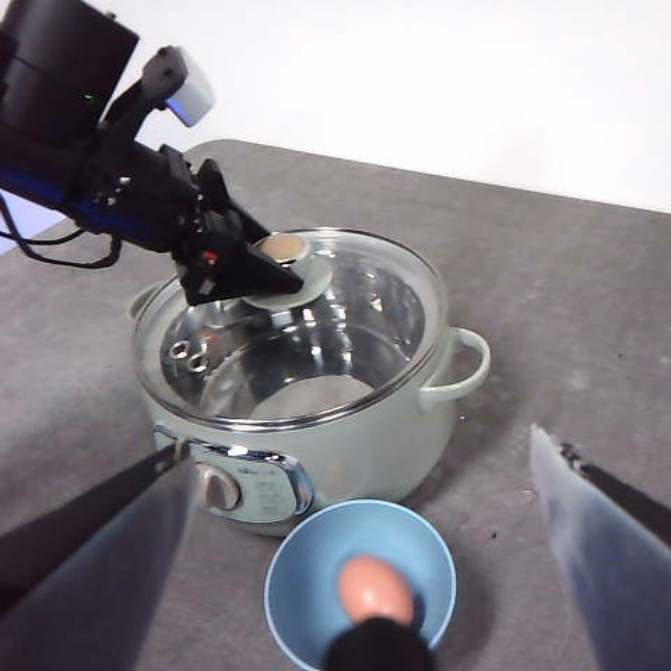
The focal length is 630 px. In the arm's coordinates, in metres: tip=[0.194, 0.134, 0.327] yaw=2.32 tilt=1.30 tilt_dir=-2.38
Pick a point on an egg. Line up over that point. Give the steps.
Egg: pixel (378, 587)
Where the gripper would land: below the image
Offset right in the image ≈ -0.007 m
Offset up in the image ≈ 0.136 m
Image right, in the arm's axes = (cos(yaw), sin(yaw)) = (cos(2.32), sin(2.32)) = (-0.681, 0.732)
Image up, in the arm's axes = (-sin(yaw), cos(yaw)) = (-0.732, -0.681)
Move = offset right · image right + offset up · image up = -0.007 · (-0.681, 0.732) + 0.136 · (-0.732, -0.681) = (-0.095, -0.098) m
New position = tip + move = (0.194, 0.134) + (-0.095, -0.098) = (0.099, 0.036) m
Distance to move = √((-0.095)² + (-0.098)²) = 0.136 m
Lined up before the move (within 0.02 m)? 0.136 ≥ 0.02, so no
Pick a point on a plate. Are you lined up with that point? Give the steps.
Plate: pixel (295, 587)
Where the gripper would land: below the image
Offset right in the image ≈ -0.062 m
Offset up in the image ≈ 0.144 m
Image right, in the arm's axes = (cos(yaw), sin(yaw)) = (cos(2.32), sin(2.32)) = (-0.681, 0.732)
Image up, in the arm's axes = (-sin(yaw), cos(yaw)) = (-0.732, -0.681)
Move = offset right · image right + offset up · image up = -0.062 · (-0.681, 0.732) + 0.144 · (-0.732, -0.681) = (-0.063, -0.143) m
New position = tip + move = (0.194, 0.134) + (-0.063, -0.143) = (0.131, -0.009) m
Distance to move = √((-0.063)² + (-0.143)²) = 0.156 m
Lined up (within 0.02 m)? 0.156 ≥ 0.02, so no
